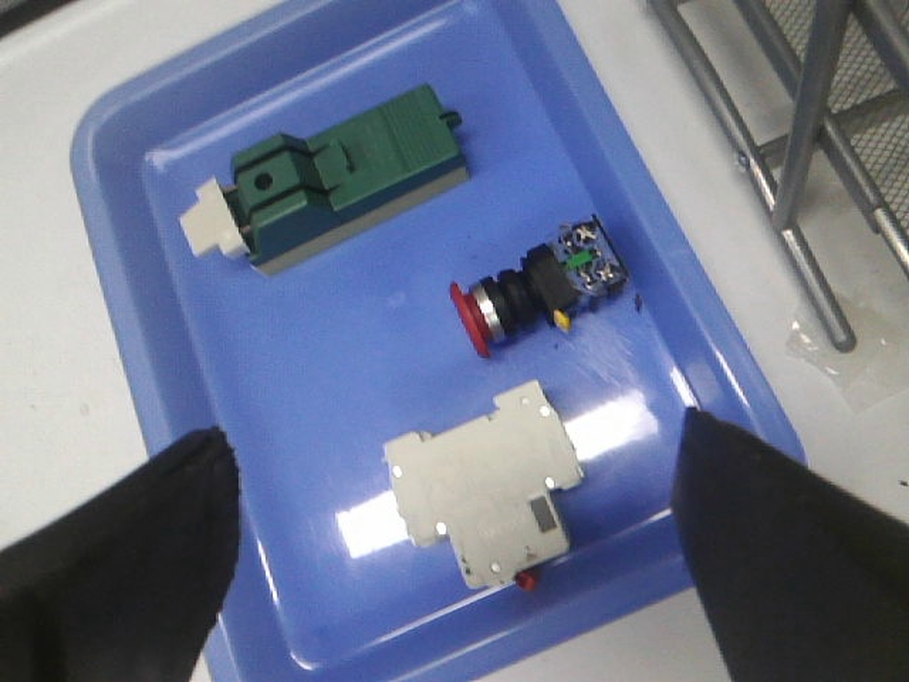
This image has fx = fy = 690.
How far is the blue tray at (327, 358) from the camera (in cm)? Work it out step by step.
Actual size ≈ 26.4 cm
Edge pixels: (147, 437), (672, 218)
Apparent size = sqrt((672 - 147)^2 + (437 - 218)^2) = 569 px
Distance from the camera = focal length * actual size / apparent size = 690 * 26.4 / 569 = 32.0 cm
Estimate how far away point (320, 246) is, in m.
0.360
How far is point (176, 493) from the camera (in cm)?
8.8
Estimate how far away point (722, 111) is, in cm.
33.0
